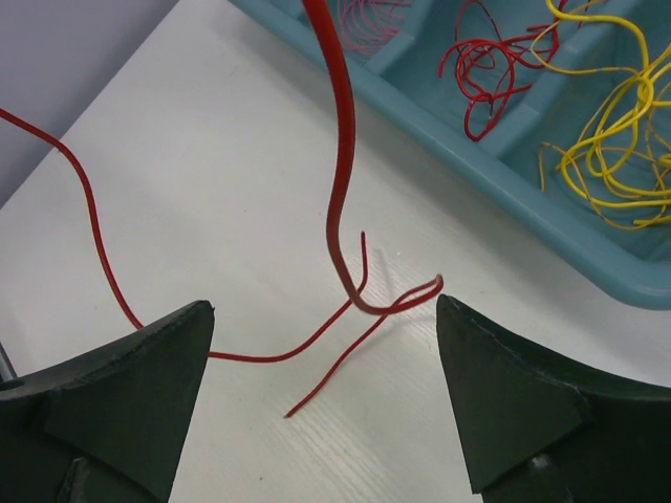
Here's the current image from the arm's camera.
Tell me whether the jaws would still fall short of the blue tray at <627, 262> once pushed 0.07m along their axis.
no
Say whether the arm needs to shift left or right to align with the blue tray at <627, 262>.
right
